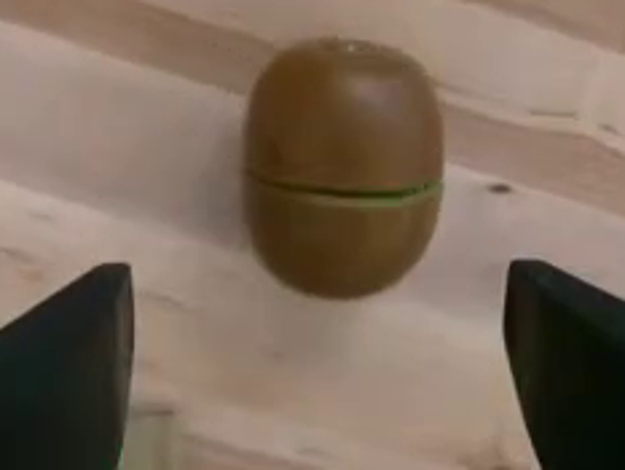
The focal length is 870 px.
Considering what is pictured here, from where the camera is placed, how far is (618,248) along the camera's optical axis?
0.892ft

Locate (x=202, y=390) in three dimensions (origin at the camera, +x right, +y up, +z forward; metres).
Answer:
(-0.033, -0.046, 0.265)

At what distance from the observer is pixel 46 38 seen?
0.238 metres

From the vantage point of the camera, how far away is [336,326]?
0.264 meters

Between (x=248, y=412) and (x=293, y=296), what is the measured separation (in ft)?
0.126

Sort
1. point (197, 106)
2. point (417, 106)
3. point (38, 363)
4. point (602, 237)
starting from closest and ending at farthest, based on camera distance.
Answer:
point (38, 363)
point (417, 106)
point (197, 106)
point (602, 237)

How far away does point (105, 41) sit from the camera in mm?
240

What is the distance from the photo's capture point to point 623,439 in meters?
0.083

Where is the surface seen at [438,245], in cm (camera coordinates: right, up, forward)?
(3.7, -0.3, 26.3)

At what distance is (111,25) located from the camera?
0.782ft

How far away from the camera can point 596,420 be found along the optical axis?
0.287 ft

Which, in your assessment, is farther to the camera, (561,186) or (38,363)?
(561,186)

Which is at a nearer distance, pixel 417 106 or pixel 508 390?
pixel 417 106

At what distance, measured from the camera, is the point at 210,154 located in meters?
0.250

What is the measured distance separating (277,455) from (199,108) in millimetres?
108

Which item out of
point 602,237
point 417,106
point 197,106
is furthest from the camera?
point 602,237

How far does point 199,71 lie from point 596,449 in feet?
0.590

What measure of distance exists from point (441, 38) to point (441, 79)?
0.038 feet

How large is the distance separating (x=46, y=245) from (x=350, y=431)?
0.107 meters

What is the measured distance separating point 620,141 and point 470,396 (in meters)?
0.089

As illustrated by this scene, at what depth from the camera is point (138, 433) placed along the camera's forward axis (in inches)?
10.36

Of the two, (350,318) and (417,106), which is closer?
(417,106)

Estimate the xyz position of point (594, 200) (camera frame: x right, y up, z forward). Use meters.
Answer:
(0.084, 0.011, 0.268)
